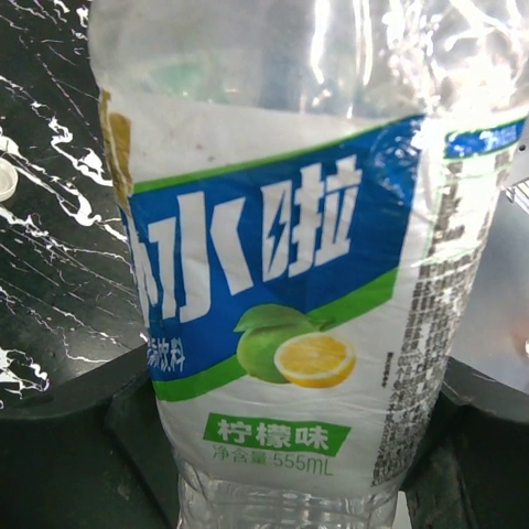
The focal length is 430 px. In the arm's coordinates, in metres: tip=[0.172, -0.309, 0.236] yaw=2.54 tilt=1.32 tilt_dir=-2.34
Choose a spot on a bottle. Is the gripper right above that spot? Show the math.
Bottle: at (309, 153)
Where the gripper would land: (128, 391)
Gap right in the picture ~ -0.052 m (measured in the arm's xy plane; from this camera angle, the point appears right of the landing spot)
Gap up in the picture ~ -0.006 m (measured in the arm's xy plane; from this camera angle, the point appears above the landing spot)
Picture right, in the arm's axes = (cos(yaw), sin(yaw)) = (cos(2.54), sin(2.54)) = (-0.824, 0.566)
Picture up, in the arm's axes = (-sin(yaw), cos(yaw)) = (-0.566, -0.824)
Move = gap right * picture right + gap up * picture up = -0.052 * (-0.824, 0.566) + (-0.006) * (-0.566, -0.824) = (0.046, -0.024) m
Goal = tip + move = (0.172, -0.309) + (0.046, -0.024) = (0.218, -0.333) m
Length of the move = sqrt(0.046**2 + (-0.024)**2) = 0.052 m
Lined up (within 0.02 m)? 0.052 >= 0.02, so no
